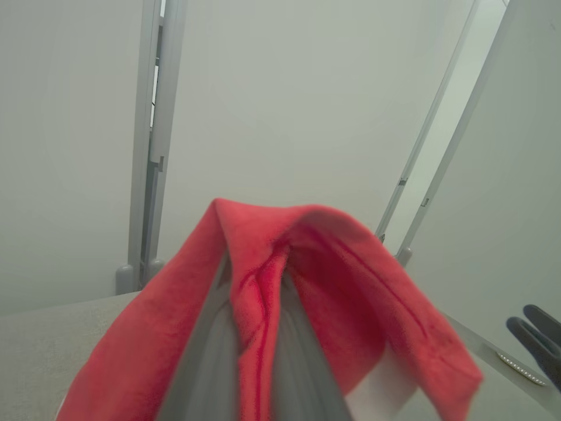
* **the spot at (x=363, y=123) distance from lens (m):** 0.939
* **the spot at (x=174, y=18) to the spot at (x=546, y=19) straight line (m):** 1.035
* **farther target (the spot at (x=536, y=140), the spot at (x=99, y=275)):** spot at (x=536, y=140)
* **the spot at (x=452, y=127) to the spot at (x=99, y=275) dist (m):** 1.233
* **the spot at (x=419, y=38) z distance from camera (m):** 0.935
